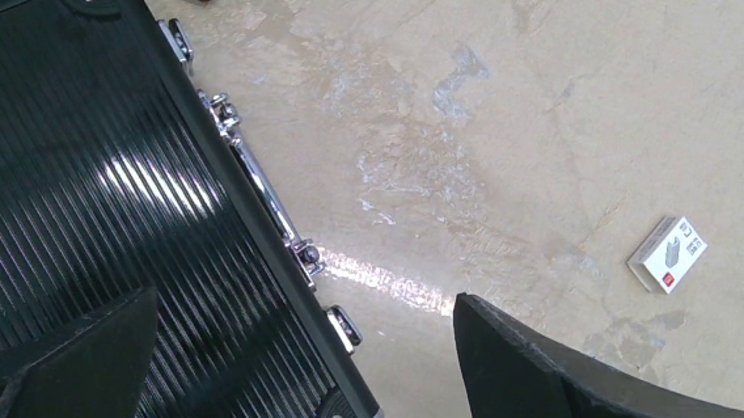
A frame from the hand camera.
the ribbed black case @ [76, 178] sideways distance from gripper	left 11.6 cm
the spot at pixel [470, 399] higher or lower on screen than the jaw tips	lower
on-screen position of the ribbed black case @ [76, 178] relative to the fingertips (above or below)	above
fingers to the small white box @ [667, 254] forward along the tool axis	14.3 cm
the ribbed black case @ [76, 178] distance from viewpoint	24.7 cm
